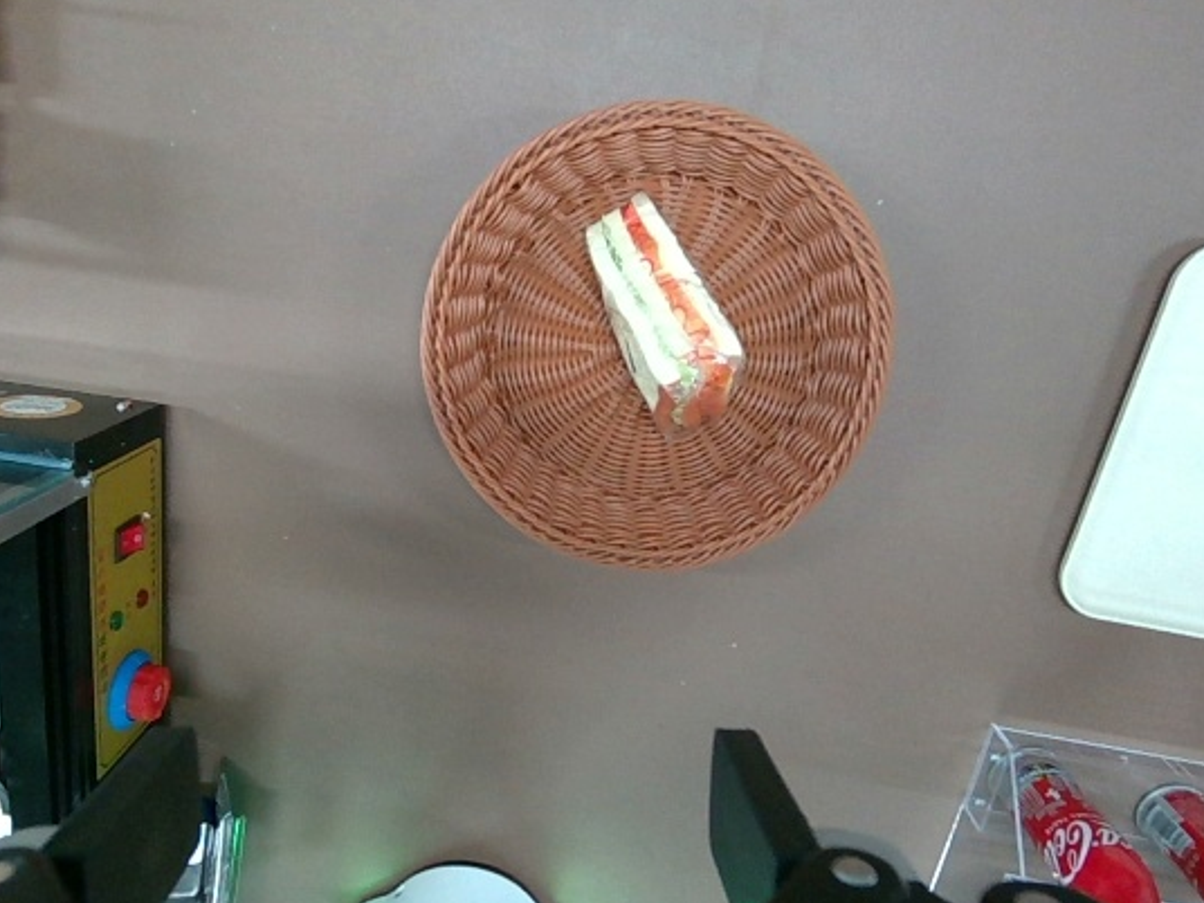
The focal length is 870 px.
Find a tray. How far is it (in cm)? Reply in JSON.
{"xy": [1175, 475], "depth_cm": 58.9}
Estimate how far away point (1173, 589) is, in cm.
61.1
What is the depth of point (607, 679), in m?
0.675
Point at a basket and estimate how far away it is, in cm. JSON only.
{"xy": [524, 452], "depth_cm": 61.1}
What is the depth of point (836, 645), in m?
0.650
